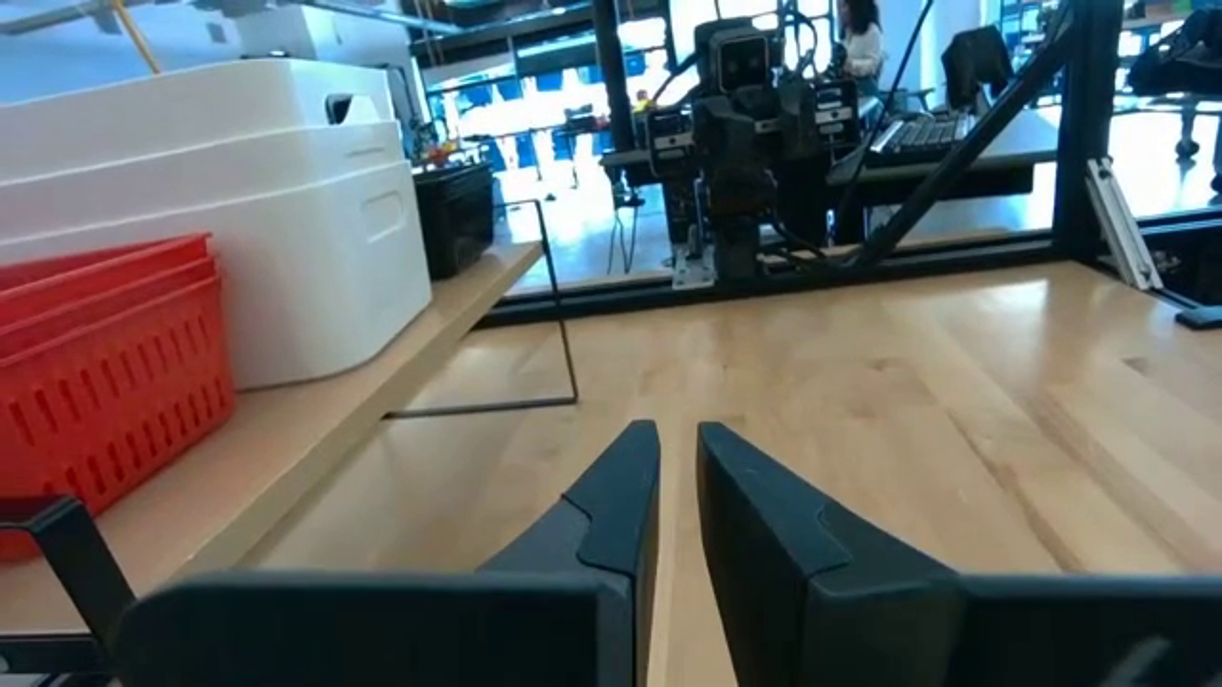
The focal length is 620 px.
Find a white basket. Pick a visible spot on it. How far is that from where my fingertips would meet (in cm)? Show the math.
Where the fingertips would meet: pixel (673, 456), depth ≈ 11.0 cm
White basket: pixel (172, 111), depth ≈ 24.2 cm
Ahead = object depth − fingertip depth = 24.2 − 11.0 = 13.2 cm
Right of the fingertips ≈ -18.6 cm
Down from the fingertips ≈ -11.3 cm
Straight-line distance = √(ahead² + right² + down²) = √(13.2² + (-18.6)² + (-11.3)²) = 25.5 cm
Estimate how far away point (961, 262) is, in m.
0.717
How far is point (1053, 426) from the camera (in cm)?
40.5
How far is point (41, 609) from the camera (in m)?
0.156
